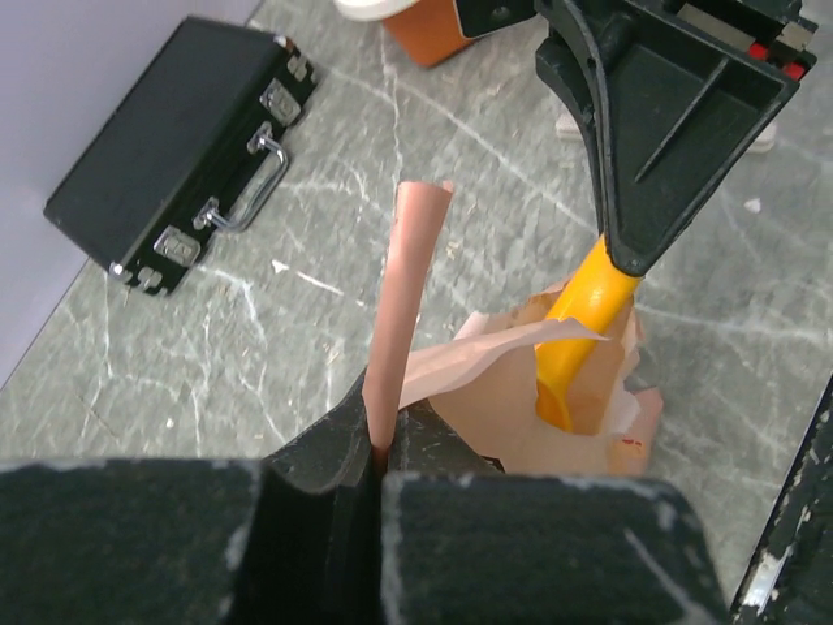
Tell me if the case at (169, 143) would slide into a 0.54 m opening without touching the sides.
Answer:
yes
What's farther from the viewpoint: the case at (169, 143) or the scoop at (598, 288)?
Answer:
case
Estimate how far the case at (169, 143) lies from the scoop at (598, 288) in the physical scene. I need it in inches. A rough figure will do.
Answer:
19
